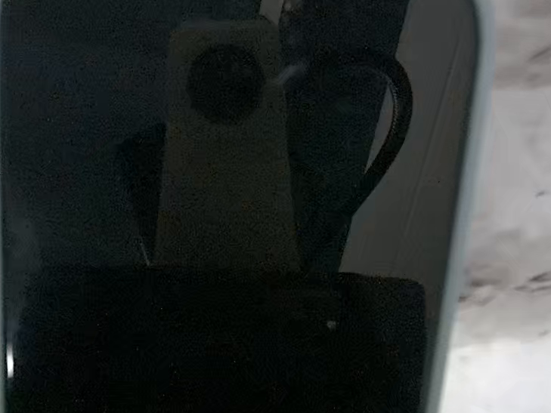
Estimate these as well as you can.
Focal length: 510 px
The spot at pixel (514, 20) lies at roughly 5.2 inches from the camera.
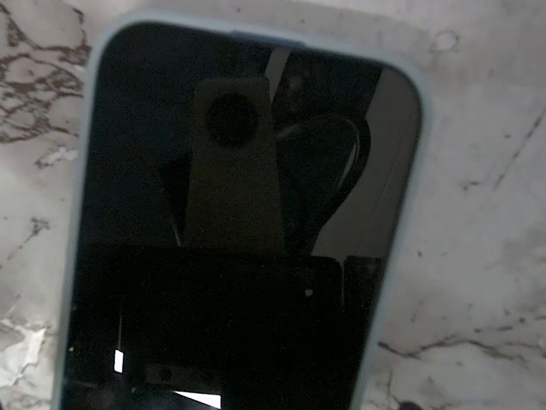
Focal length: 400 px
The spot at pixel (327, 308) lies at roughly 4.0 inches from the camera.
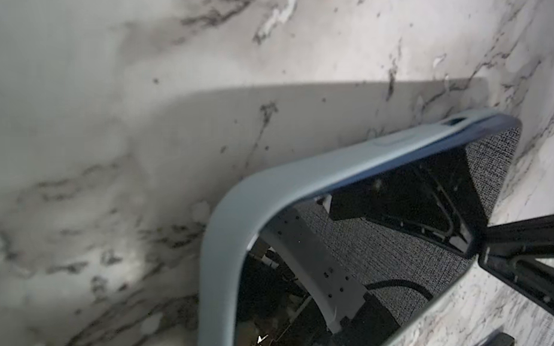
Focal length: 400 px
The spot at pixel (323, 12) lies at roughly 3.7 inches from the camera.
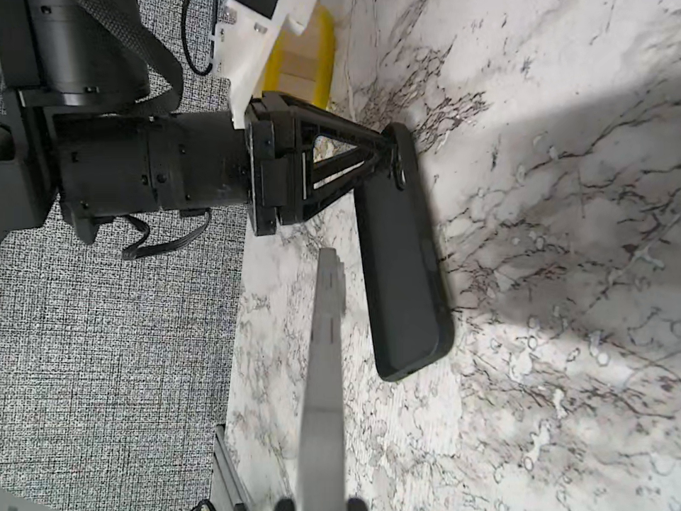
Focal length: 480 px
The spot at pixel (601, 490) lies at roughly 6.8 inches from the camera.
